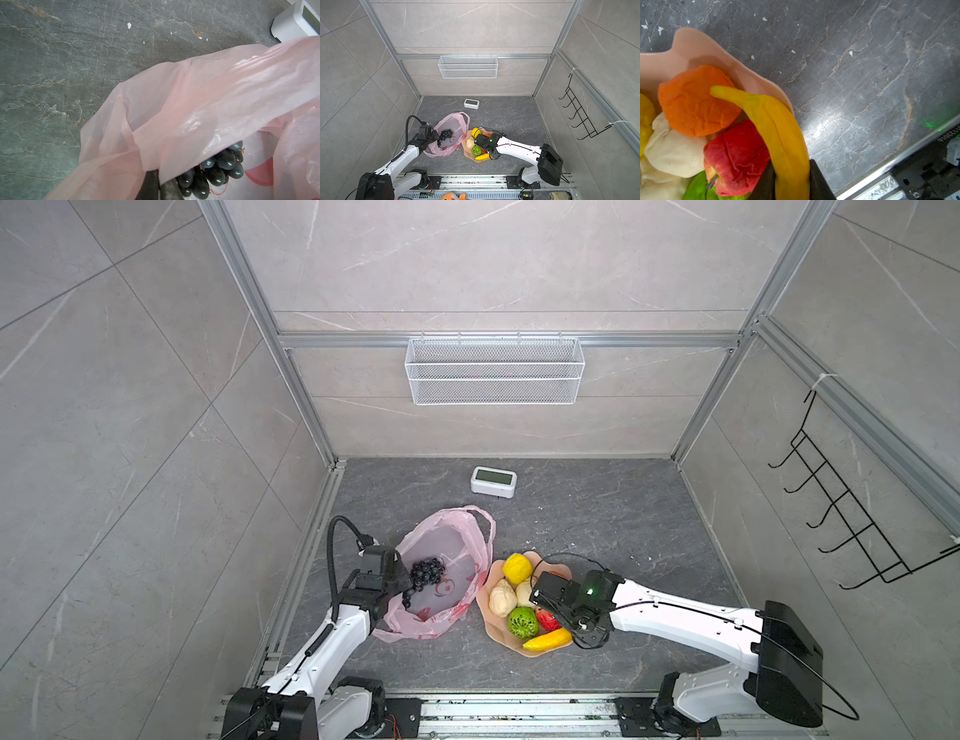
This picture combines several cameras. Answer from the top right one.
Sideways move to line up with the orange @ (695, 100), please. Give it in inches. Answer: 3.2 inches left.
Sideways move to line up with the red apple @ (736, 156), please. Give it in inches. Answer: 1.9 inches left.
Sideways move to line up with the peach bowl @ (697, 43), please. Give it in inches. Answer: 3.4 inches left.
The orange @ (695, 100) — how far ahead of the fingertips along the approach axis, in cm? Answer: 2.4 centimeters.
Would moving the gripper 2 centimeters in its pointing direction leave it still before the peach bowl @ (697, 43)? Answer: Yes.
